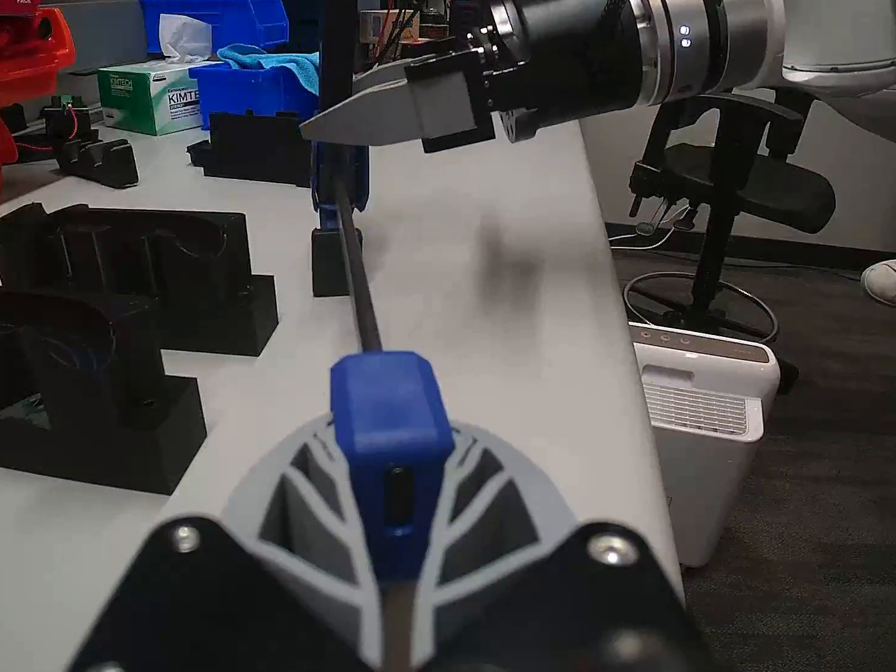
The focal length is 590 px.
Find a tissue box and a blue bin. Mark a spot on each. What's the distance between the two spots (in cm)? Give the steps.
Tissue box: pixel (151, 95), depth ≈ 67.3 cm
Blue bin: pixel (265, 92), depth ≈ 67.4 cm
Offset in the image plane ≈ 13.6 cm
Depth offset = 67.4 - 67.3 = 0.1 cm
Straight-line distance = √(offset in the image plane² + depth offset²) = √(13.6² + 0.1²) = 13.6 cm
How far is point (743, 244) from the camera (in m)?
2.531
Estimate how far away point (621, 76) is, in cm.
28.0
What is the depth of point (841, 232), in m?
2.421
